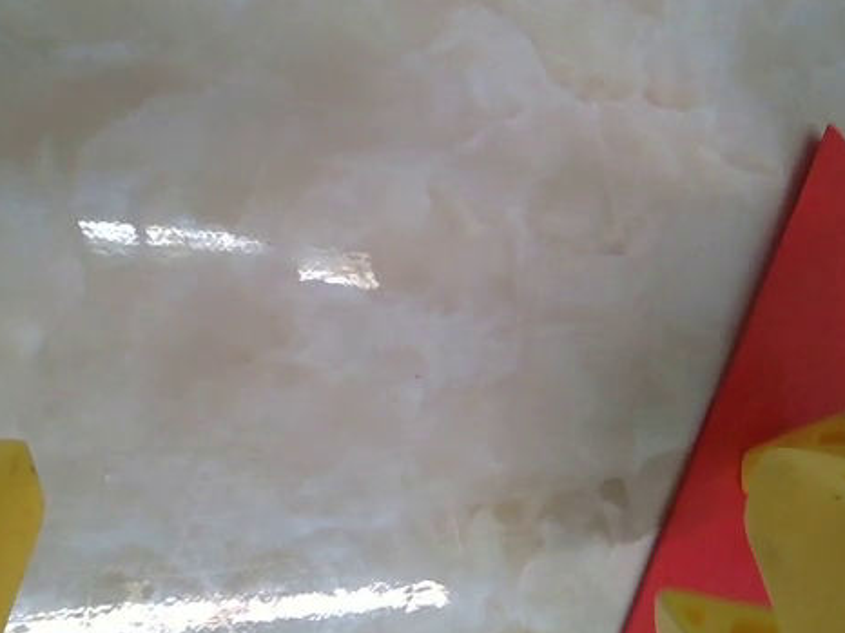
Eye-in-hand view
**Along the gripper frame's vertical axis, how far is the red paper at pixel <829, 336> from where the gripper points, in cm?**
down: 7.2 centimeters

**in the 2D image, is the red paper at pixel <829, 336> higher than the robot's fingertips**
yes

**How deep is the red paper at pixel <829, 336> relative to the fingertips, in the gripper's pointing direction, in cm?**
13.4 centimeters

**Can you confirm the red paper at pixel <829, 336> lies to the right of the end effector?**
yes

